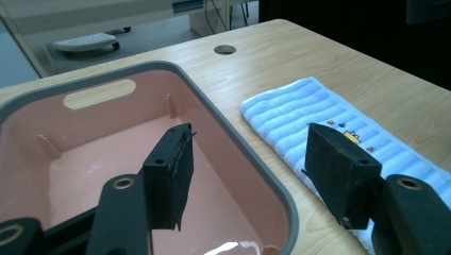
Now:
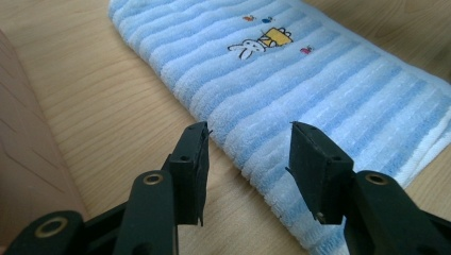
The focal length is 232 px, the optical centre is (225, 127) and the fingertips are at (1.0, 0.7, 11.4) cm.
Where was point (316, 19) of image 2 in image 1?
[374, 128]
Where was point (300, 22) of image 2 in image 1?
[364, 129]
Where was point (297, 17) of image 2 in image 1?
[361, 125]
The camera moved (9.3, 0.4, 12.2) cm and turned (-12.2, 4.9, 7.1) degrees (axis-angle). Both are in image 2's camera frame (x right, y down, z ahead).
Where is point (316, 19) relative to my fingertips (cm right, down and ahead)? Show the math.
In image 1: (374, 128)
Lens distortion: small
Without the rotation = (374, 128) rotated by (12.2, -4.9, -7.1) degrees = (347, 62)
Disparity in y = 62 - 19 = 43 px
Pixels from centre = 62 - 127 = -65 px
Depth = (focal length * move down - pixels from centre * move ahead) / disparity = (232 * 0.4 - (-65) * 12.2) / 43 = (92.8 - (-793)) / 43 = 885.8 / 43 = 20.6 cm
Right of the camera = (x - centre x) * depth / focal length = (316 - 225) * 20.6 / 232 = 8.1 cm
Down from the camera = (y - centre y) * depth / focal length = (19 - 127) * 20.6 / 232 = -9.6 cm
Offset = (right, down, depth) - fingertips = (8.1, -9.6, 20.6) - (1.0, 0.7, 11.4) = (7.1, -10.3, 9.2) cm
Would the fingertips close on that exact spot? no
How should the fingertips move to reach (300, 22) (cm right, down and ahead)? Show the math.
In image 1: (364, 129)
Lens distortion: small
Without the rotation = (364, 129) rotated by (12.2, -4.9, -7.1) degrees = (338, 64)
Disparity in y = 64 - 22 = 42 px
Pixels from centre = 64 - 127 = -63 px
Depth = (focal length * move down - pixels from centre * move ahead) / disparity = (232 * 0.4 - (-63) * 12.2) / 42 = (92.8 - (-768.6)) / 42 = 861.4 / 42 = 20.5 cm
Right of the camera = (x - centre x) * depth / focal length = (300 - 225) * 20.5 / 232 = 6.6 cm
Down from the camera = (y - centre y) * depth / focal length = (22 - 127) * 20.5 / 232 = -9.3 cm
Offset = (right, down, depth) - fingertips = (6.6, -9.3, 20.5) - (1.0, 0.7, 11.4) = (5.6, -10.0, 9.1) cm
Would the fingertips close on that exact spot? no
